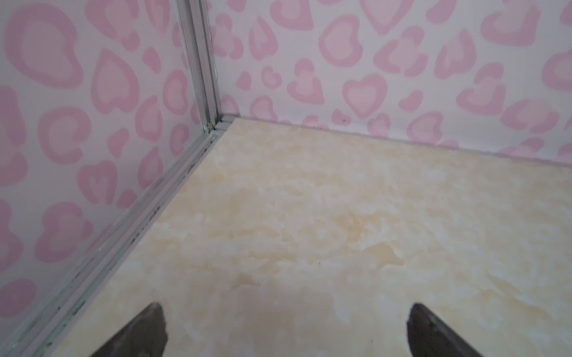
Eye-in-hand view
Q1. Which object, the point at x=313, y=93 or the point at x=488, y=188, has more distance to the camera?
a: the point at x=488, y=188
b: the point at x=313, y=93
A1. b: the point at x=313, y=93

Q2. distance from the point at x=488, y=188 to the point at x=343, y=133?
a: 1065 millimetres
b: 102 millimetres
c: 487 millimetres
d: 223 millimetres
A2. d: 223 millimetres

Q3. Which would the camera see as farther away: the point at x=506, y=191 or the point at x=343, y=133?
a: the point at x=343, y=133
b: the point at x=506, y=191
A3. a: the point at x=343, y=133

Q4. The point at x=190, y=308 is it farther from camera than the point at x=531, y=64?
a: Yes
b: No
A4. b: No

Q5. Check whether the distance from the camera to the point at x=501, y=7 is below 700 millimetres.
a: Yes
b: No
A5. a: Yes

